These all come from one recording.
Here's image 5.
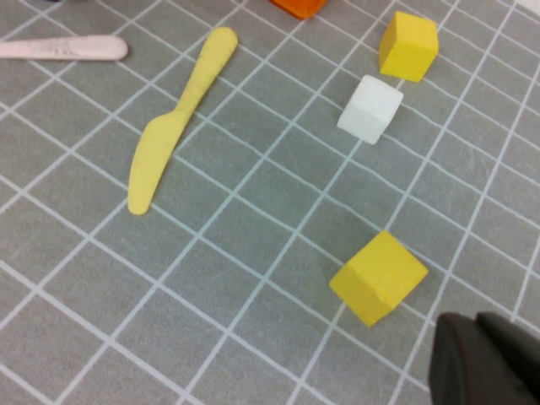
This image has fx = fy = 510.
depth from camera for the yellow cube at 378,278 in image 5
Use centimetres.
I'd estimate 27.9 cm.
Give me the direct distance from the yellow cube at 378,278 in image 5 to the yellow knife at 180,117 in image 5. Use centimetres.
About 16.9 cm apart.
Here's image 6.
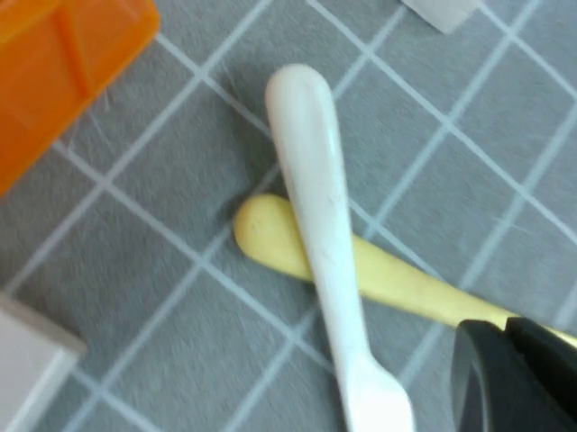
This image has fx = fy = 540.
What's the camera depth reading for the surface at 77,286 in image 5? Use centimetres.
The depth is 27.7 cm.
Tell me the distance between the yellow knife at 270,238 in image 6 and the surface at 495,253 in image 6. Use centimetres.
I'd say 9.4 cm.
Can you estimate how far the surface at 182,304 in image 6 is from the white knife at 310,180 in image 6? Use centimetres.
6.4 cm
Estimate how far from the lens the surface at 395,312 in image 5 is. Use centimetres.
Roughly 31.1 cm.
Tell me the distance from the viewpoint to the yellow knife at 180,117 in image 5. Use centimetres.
Its depth is about 34.5 cm.
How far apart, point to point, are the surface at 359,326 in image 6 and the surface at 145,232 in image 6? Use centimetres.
~8.4 cm
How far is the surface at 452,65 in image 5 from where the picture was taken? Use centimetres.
Approximately 44.4 cm.
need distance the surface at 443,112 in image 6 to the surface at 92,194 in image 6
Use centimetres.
They're about 14.3 cm apart.
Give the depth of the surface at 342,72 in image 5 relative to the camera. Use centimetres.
Around 40.9 cm.
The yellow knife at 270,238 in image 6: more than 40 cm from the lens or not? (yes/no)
no
